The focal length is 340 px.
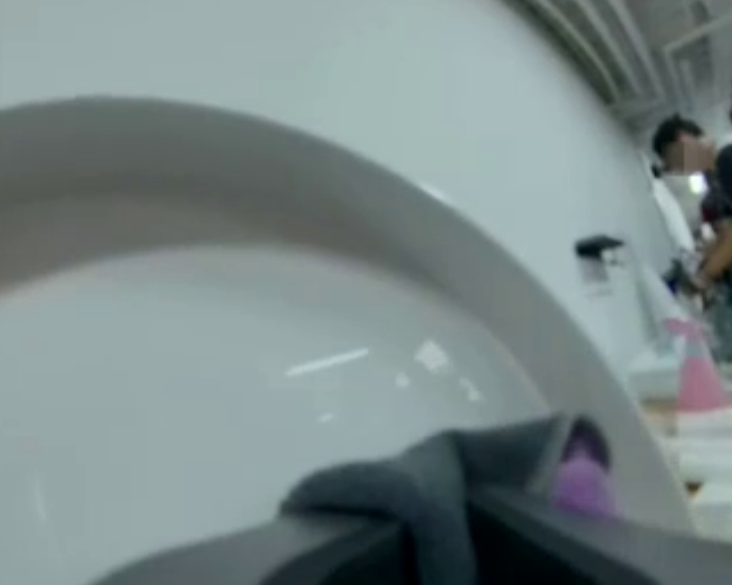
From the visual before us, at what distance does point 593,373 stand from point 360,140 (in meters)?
0.513

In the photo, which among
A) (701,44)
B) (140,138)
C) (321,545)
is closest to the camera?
(321,545)

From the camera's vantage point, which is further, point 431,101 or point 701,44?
point 701,44

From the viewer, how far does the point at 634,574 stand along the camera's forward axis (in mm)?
39

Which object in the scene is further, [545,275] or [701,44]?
[701,44]

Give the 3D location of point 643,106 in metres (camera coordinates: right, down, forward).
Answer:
(2.350, -1.744, 2.253)

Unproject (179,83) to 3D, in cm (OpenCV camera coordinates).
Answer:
(-24.3, -26.2, 39.6)

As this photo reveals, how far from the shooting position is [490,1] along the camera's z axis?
122.3cm

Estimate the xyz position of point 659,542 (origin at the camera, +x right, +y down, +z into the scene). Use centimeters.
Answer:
(5.9, 5.3, 4.5)

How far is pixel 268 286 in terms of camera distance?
11.2cm

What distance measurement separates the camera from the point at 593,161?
4.482 feet

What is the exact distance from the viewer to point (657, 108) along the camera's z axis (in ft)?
8.186

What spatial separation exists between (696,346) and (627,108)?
10.261ft

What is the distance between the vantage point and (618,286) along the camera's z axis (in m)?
1.087

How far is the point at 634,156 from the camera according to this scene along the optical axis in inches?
95.42

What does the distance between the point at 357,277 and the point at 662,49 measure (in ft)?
10.709

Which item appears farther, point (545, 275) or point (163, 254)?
point (545, 275)

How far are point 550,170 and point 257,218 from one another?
112.1 cm

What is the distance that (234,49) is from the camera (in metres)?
0.453

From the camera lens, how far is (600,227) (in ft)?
3.742

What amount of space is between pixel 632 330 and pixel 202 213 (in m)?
1.441

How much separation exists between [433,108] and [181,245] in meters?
0.721

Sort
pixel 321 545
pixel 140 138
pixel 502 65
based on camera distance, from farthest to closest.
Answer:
pixel 502 65
pixel 140 138
pixel 321 545
